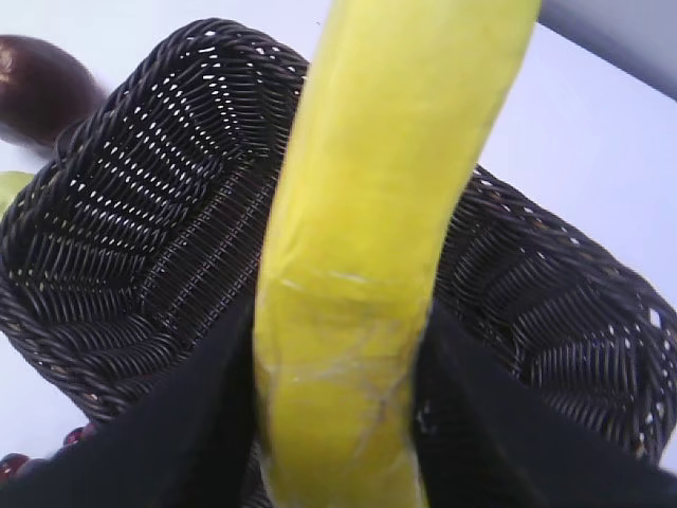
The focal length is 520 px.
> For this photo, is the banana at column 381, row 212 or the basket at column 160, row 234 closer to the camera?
banana
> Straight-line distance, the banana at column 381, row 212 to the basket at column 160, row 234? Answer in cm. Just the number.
26
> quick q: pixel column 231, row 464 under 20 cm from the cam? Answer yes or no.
yes
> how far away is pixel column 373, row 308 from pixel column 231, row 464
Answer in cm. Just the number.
4
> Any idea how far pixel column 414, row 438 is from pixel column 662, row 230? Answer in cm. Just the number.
26
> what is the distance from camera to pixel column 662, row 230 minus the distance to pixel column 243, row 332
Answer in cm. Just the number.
19
